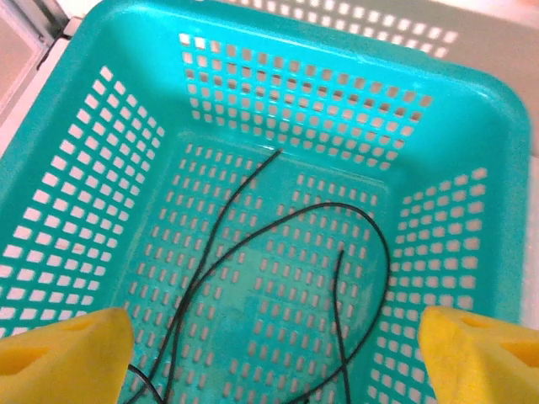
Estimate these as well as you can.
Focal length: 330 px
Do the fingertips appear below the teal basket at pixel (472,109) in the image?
Yes

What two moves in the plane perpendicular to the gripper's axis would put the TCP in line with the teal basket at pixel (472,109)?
11.5 centimetres to the right; 3.8 centimetres up

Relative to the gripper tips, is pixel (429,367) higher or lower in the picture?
Lower

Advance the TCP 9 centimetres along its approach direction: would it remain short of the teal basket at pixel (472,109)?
Yes

